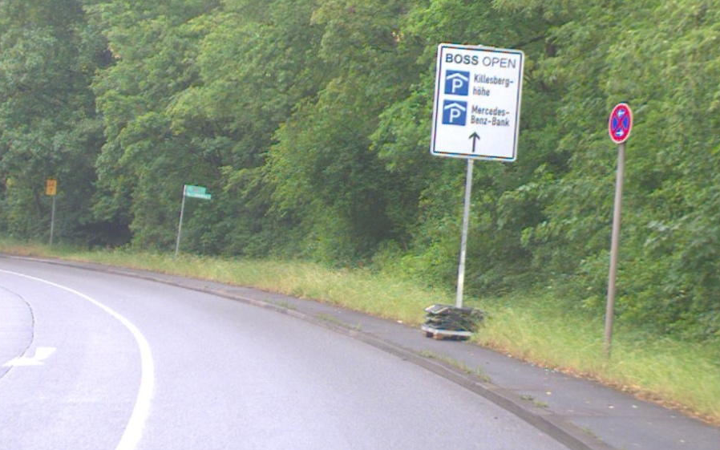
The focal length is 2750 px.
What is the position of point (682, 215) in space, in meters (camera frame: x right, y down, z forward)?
(4.40, -0.13, 37.41)

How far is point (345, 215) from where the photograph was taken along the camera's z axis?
244ft

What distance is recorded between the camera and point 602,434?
20514 mm

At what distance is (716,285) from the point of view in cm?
3565

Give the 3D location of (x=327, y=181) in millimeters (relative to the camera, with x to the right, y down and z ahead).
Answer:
(-874, -1158, 73834)

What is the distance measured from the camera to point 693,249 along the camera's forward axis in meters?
31.4

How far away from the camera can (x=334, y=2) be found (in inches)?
2529

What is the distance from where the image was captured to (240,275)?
7752cm

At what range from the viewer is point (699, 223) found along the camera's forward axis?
3515 centimetres

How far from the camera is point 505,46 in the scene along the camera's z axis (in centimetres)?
4973

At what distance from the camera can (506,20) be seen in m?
49.6

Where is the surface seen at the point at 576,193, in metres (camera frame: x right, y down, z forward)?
(3.66, -0.53, 46.38)
